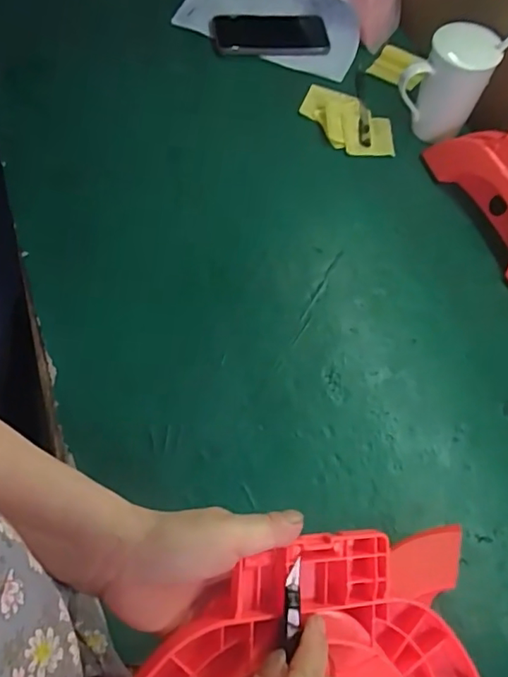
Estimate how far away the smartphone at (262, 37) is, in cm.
78.0
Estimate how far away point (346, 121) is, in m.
0.706
